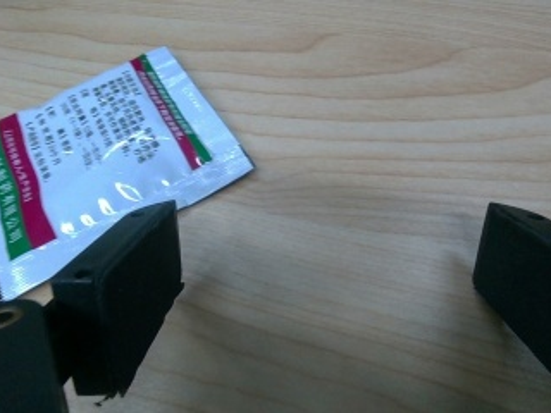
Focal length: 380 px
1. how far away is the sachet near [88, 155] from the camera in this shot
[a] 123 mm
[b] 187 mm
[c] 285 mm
[a] 123 mm
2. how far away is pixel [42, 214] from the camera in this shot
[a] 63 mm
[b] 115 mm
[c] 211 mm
[b] 115 mm
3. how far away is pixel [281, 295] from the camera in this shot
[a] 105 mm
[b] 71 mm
[a] 105 mm
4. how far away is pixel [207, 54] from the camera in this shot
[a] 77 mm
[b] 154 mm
[b] 154 mm
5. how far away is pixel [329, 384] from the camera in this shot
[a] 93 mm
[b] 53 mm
[a] 93 mm
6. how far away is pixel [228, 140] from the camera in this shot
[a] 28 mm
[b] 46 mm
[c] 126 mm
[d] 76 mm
[c] 126 mm
